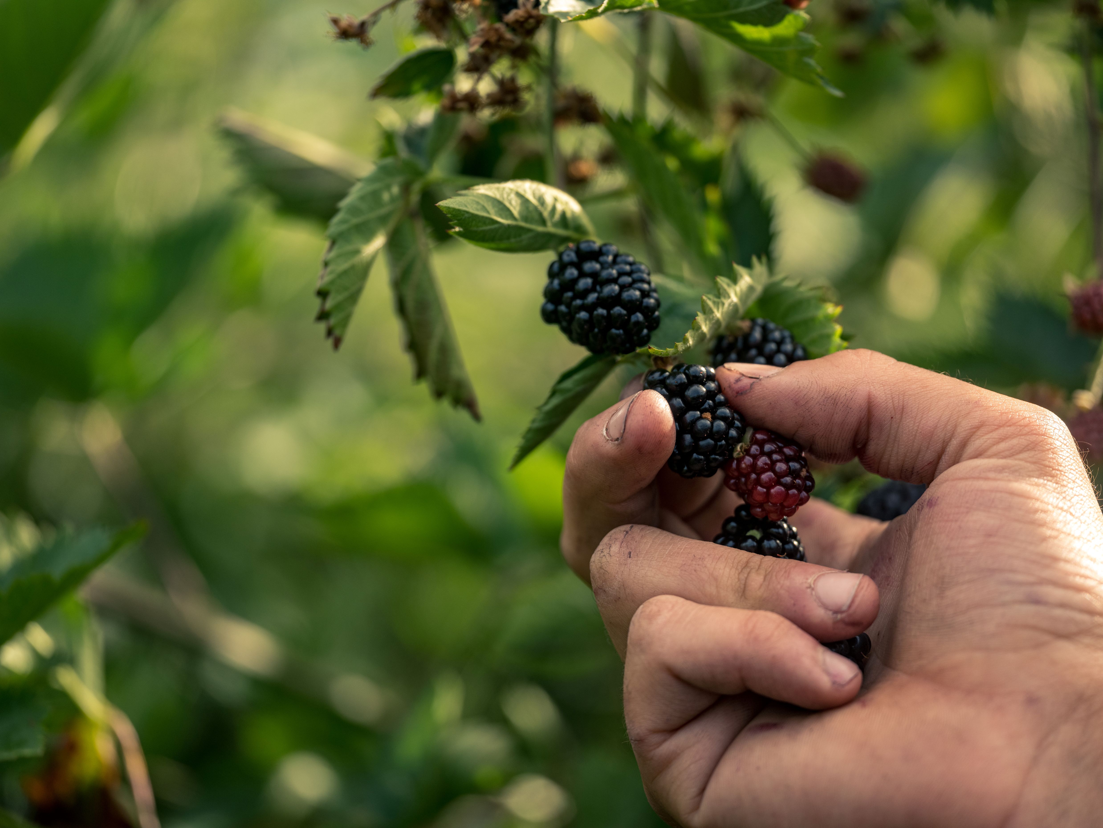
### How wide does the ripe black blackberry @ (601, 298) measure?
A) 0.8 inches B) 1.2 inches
A)

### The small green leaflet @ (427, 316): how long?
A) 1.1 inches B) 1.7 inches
B)

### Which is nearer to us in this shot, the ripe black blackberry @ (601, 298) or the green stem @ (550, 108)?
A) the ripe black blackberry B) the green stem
A)

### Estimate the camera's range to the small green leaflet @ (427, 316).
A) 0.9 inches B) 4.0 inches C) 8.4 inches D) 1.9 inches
C)

